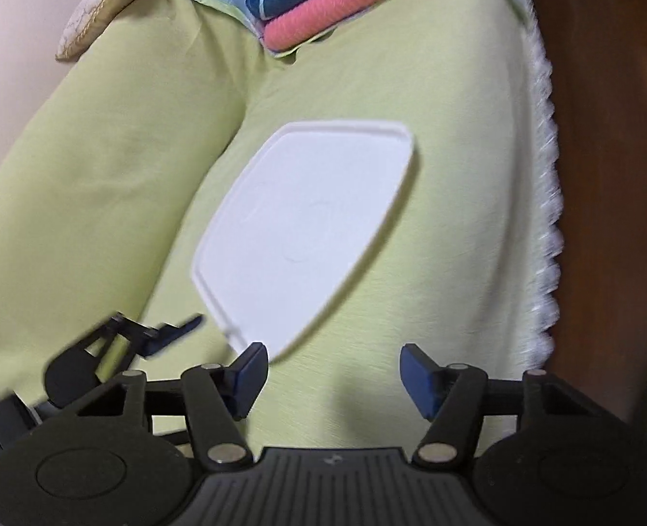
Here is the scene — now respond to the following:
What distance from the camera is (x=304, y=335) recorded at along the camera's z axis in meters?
0.25

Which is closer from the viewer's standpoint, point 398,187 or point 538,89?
point 398,187

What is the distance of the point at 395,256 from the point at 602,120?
68.1 centimetres

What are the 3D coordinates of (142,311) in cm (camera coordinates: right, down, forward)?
(-35.0, 9.3, 62.7)

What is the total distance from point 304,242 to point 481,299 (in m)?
0.15

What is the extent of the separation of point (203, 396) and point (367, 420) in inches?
6.04

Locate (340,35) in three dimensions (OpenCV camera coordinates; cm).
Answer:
(3.1, -44.3, 59.9)

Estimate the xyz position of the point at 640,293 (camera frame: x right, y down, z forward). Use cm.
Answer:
(48.2, 4.5, 38.6)

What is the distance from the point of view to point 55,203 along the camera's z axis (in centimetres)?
52.6

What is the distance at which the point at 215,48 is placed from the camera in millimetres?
739

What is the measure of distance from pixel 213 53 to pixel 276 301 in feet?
2.44

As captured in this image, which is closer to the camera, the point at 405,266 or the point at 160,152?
the point at 405,266

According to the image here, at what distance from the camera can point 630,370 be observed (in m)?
0.35

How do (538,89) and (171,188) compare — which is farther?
(171,188)

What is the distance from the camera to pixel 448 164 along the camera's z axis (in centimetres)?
26.5

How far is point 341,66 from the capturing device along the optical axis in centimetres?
47.5

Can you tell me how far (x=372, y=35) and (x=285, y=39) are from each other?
0.38 metres

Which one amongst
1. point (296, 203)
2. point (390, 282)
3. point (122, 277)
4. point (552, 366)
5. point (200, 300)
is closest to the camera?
point (390, 282)

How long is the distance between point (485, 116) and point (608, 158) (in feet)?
1.49

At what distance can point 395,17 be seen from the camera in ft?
1.50

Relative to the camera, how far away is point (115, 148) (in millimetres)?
595

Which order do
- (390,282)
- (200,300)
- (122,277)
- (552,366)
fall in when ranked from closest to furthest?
(390,282) < (200,300) < (552,366) < (122,277)

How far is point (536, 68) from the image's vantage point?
50.5 centimetres
